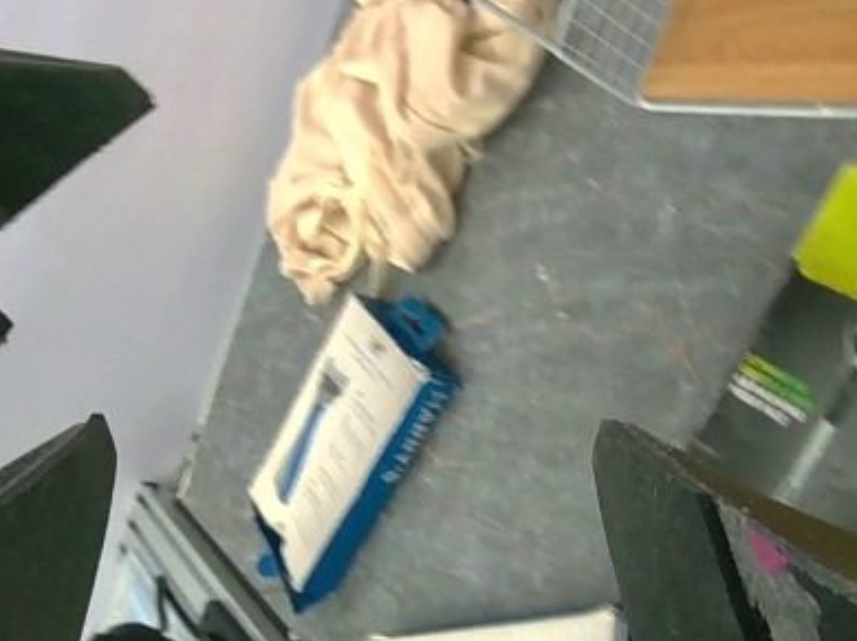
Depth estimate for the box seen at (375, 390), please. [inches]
~23.3 in

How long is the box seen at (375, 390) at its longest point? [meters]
~0.228 m

